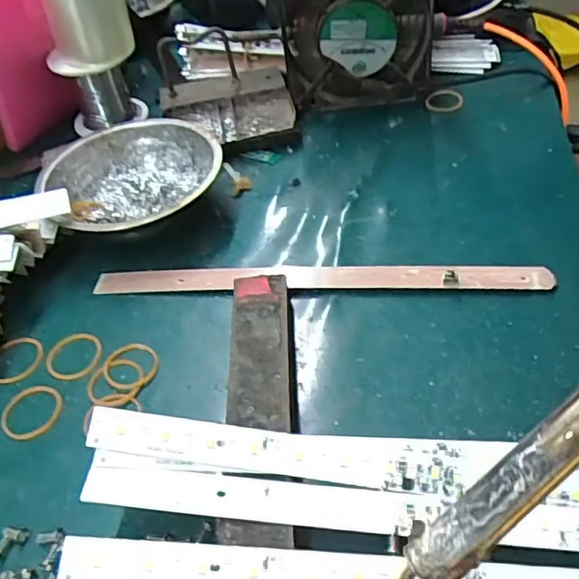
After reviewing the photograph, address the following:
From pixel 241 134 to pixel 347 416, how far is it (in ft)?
0.919

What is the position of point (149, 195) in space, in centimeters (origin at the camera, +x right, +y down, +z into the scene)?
(-9.9, -6.6, 40.6)

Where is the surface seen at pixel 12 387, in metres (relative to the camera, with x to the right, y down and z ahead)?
(-0.158, 0.056, 0.334)

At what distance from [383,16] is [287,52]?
10.4cm

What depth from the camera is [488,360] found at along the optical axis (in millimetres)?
306

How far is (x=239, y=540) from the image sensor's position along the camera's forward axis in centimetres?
24.1

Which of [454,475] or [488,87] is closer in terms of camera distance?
[454,475]

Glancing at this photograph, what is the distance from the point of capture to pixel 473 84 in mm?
477

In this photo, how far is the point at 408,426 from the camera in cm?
28.6

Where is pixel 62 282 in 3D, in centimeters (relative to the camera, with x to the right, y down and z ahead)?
(-15.2, -0.5, 39.1)

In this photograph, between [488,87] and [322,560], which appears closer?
[322,560]

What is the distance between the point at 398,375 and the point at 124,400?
149mm

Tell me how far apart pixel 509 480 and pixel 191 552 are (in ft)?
0.415

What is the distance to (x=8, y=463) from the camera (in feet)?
0.986

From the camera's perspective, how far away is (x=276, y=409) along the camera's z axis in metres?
0.281

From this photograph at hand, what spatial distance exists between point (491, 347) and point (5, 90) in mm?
420

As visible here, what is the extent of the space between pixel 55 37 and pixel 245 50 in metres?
0.164

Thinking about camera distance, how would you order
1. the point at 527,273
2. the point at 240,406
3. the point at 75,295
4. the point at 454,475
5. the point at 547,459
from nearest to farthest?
the point at 547,459 < the point at 454,475 < the point at 240,406 < the point at 527,273 < the point at 75,295

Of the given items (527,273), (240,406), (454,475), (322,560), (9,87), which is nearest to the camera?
(322,560)

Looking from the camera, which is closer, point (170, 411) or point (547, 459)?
point (547, 459)

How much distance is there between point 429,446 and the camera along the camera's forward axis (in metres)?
0.260

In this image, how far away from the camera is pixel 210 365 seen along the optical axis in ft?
1.077

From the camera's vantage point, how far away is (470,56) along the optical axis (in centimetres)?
51.4
